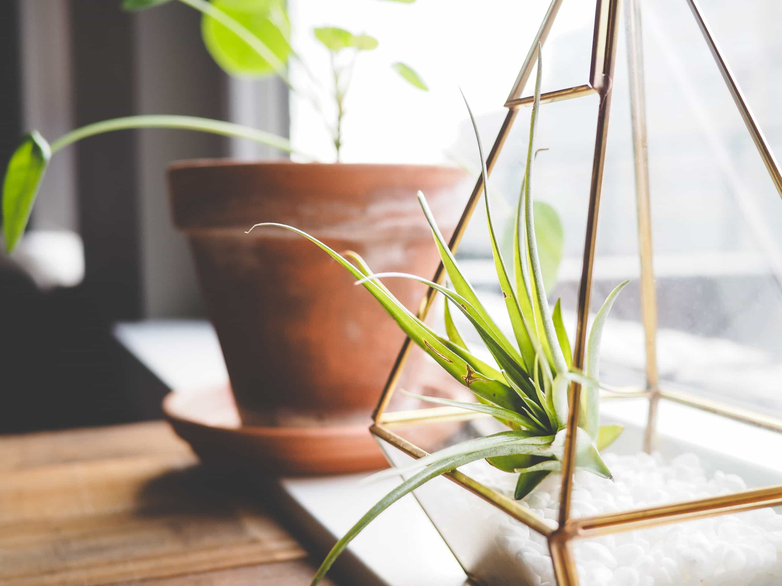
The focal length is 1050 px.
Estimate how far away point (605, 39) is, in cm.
33.4
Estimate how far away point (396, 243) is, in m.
0.51
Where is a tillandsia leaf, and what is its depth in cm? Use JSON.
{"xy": [533, 242], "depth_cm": 34.3}
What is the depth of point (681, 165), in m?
0.52
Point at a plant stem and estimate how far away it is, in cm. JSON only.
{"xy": [181, 126], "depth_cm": 61.4}
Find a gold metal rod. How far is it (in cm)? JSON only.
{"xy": [440, 268], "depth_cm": 39.8}
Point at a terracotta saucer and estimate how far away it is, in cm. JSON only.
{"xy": [267, 444], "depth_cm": 49.8}
